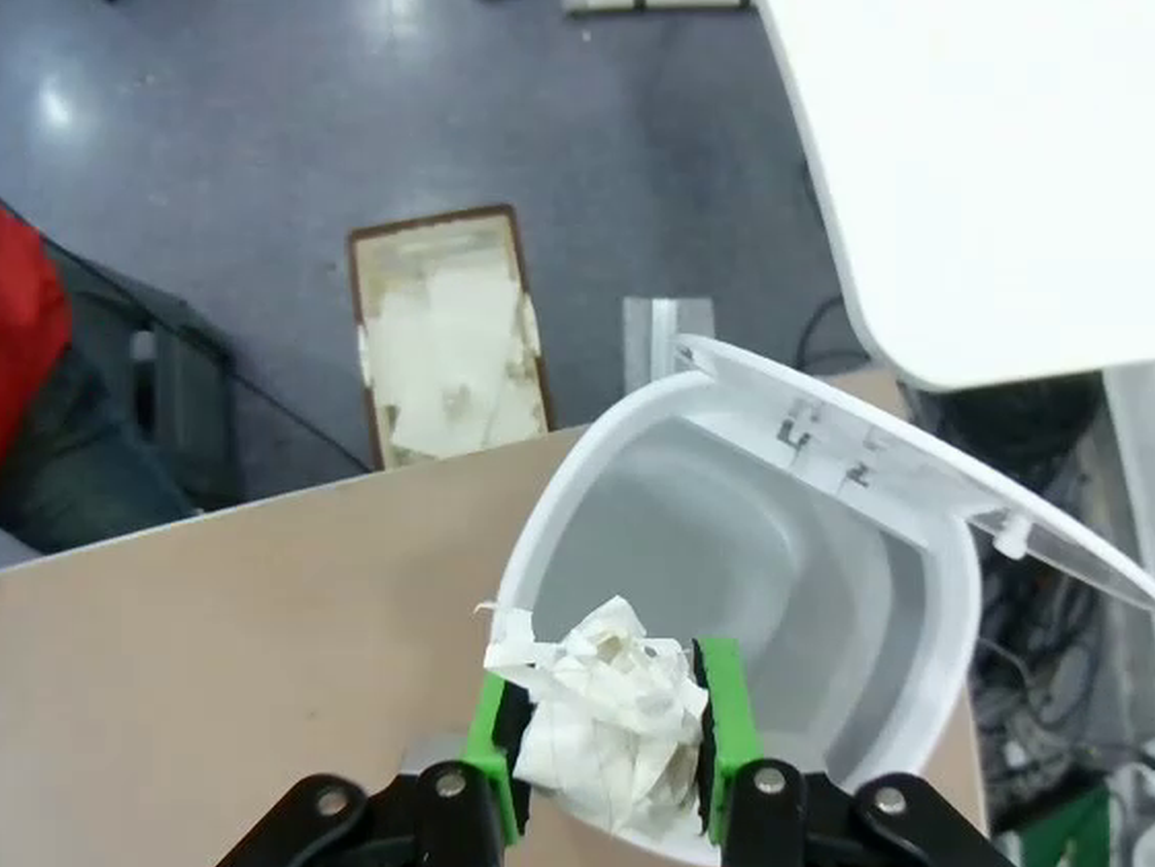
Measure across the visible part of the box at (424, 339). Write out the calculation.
True size ~ 25.5 cm
Opposite edges: (359, 351), (535, 320)
Size in pixels = sqrt((535 - 359)**2 + (351 - 320)**2) = 179 px
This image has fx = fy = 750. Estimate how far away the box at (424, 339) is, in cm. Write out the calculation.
Distance from the camera = focal length * true size / size in pixels = 750 * 25.5 / 179 = 106.8 cm
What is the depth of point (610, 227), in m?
1.282
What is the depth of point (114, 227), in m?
1.134
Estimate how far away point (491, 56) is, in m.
1.285
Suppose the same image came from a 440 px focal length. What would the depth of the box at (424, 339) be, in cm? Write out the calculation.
Distance from the camera = focal length * true size / size in pixels = 440 * 25.5 / 179 = 62.7 cm
